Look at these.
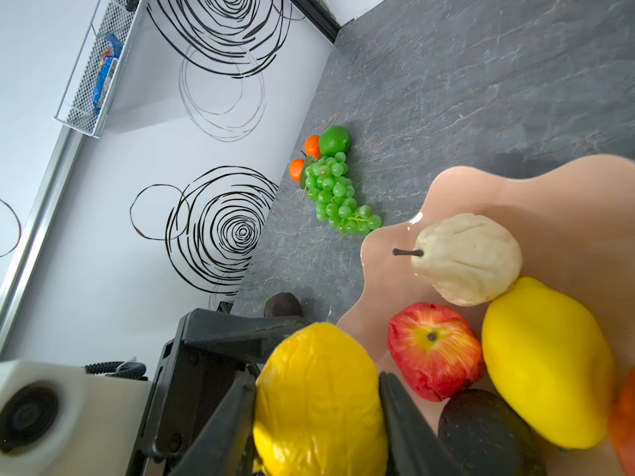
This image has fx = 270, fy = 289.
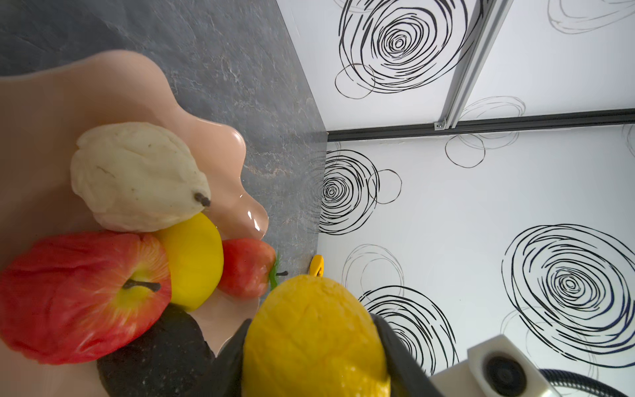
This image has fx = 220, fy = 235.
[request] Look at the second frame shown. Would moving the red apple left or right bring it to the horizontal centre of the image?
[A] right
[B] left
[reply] [A] right
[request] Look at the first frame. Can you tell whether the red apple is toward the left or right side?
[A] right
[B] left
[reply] [A] right
